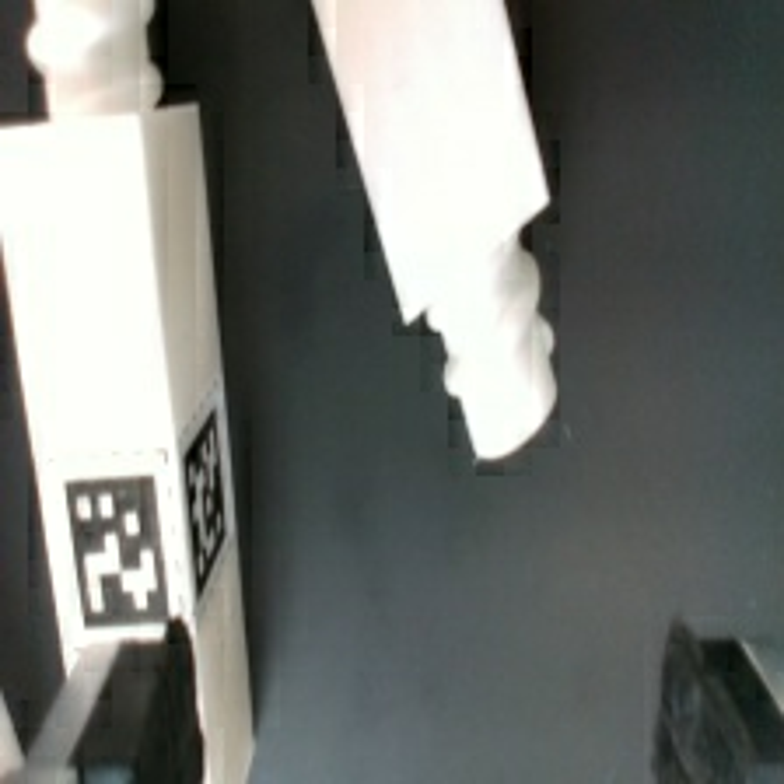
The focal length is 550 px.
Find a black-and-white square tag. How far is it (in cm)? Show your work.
Pixel: (117, 533)
Edges: (73, 556), (160, 546)
Span in the image = √((160 − 73)² + (556 − 546)²) = 88 px
Actual span ≈ 1.9 cm
Depth = focal length × actual span / span in the image = 550 × 1.9 / 88 = 11.9 cm
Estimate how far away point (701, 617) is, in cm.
15.1
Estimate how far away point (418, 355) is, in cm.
14.1
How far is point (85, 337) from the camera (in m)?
0.112
